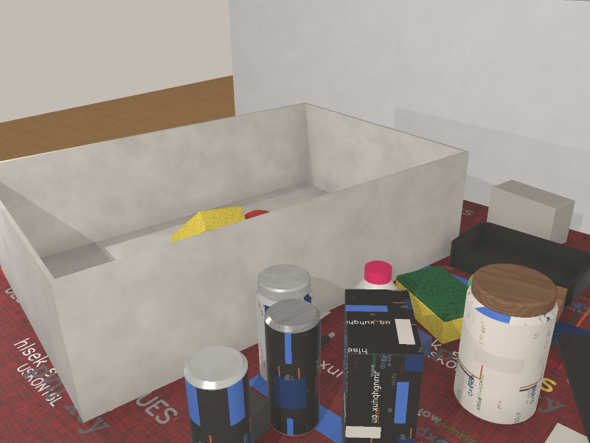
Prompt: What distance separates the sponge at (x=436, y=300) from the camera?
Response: The distance from the camera to the sponge at (x=436, y=300) is 708 millimetres.

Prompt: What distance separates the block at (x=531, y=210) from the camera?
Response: The distance from the camera to the block at (x=531, y=210) is 903 millimetres.

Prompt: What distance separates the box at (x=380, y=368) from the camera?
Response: The distance from the camera to the box at (x=380, y=368) is 426 millimetres.

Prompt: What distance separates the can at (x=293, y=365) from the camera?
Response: The distance from the camera to the can at (x=293, y=365) is 520 millimetres.

